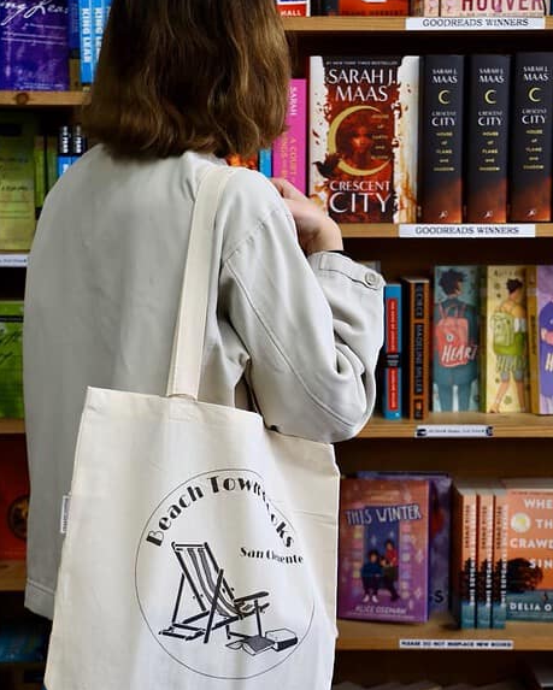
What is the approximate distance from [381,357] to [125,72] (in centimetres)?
104

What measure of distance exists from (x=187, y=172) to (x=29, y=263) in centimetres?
28

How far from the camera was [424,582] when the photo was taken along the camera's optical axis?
7.11 feet

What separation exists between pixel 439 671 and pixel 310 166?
1.21m

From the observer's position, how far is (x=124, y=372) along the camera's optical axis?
117cm

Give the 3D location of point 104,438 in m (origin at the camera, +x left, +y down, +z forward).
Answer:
(0.18, 0.10, 1.11)

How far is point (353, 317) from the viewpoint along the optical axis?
50.0 inches

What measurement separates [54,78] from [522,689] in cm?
162

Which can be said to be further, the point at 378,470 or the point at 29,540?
the point at 378,470

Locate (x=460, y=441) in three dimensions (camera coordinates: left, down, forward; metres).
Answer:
(-0.42, 0.22, 2.40)

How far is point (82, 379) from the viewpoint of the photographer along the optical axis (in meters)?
1.24

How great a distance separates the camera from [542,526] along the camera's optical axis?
7.09 ft

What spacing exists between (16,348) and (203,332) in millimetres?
1024

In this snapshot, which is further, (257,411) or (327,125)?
(327,125)

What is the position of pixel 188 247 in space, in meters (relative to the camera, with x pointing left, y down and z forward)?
(0.10, -0.11, 1.13)

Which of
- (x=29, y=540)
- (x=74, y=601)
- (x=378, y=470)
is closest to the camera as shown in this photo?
(x=74, y=601)

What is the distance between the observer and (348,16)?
6.61ft

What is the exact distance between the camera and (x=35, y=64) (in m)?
2.01

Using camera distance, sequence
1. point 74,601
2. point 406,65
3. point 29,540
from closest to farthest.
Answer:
point 74,601 → point 29,540 → point 406,65

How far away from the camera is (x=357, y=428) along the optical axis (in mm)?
1232

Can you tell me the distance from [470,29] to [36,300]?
1080 mm

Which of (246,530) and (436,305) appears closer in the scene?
(246,530)

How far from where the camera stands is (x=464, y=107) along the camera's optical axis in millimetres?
2027
